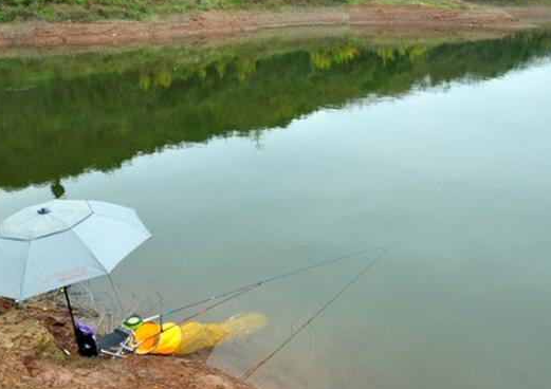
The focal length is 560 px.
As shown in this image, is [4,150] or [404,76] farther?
[404,76]

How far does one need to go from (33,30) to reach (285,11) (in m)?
21.7

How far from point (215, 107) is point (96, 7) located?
66.7 ft

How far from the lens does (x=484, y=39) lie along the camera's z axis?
4326cm

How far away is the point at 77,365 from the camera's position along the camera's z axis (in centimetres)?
568

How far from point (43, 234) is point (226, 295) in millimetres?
3304

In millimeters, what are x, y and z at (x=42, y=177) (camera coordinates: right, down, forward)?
(-5464, -410, 12950)

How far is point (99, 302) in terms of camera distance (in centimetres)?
764

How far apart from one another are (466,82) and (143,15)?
74.2 ft

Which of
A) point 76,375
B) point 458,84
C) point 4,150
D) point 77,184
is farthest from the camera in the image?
point 458,84

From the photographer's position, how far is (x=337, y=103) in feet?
70.2

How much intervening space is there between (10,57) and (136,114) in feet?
47.6

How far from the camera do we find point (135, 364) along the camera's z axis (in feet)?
19.5

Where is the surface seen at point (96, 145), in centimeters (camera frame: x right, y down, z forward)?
(-497, -137, 1541)

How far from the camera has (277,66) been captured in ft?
95.7

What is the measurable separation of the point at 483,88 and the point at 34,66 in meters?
21.0

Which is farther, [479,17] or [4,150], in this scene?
[479,17]

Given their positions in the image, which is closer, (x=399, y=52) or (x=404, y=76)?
(x=404, y=76)

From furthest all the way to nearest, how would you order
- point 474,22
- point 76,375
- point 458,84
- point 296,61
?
point 474,22 → point 296,61 → point 458,84 → point 76,375

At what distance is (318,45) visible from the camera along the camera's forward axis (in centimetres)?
3752

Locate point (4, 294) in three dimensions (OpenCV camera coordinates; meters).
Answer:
(-2.41, 0.89, 4.87)

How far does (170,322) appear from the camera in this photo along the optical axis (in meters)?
6.95

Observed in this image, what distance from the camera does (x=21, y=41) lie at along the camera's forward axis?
106 ft
